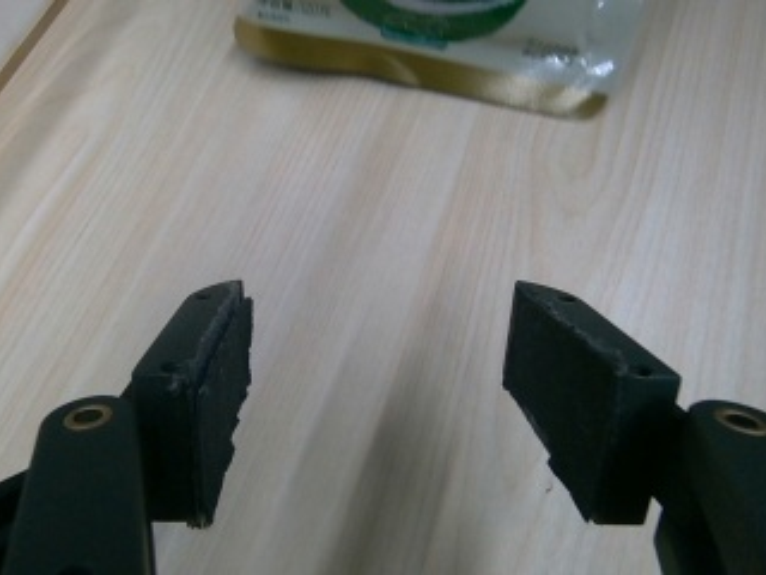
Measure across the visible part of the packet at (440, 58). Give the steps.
True size ≈ 12.1 cm
Endpoints: (264, 58), (625, 58)
Size in pixels = 625 - 264 = 361 px
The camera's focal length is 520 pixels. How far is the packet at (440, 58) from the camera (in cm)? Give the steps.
Distance from the camera = focal length * true size / size in pixels = 520 * 12.1 / 361 = 17.4 cm
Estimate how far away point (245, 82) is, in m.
0.18
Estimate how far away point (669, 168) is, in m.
0.16
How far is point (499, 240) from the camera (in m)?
0.15
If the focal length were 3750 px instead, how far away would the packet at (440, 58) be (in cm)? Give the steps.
Distance from the camera = focal length * true size / size in pixels = 3750 * 12.1 / 361 = 125.7 cm
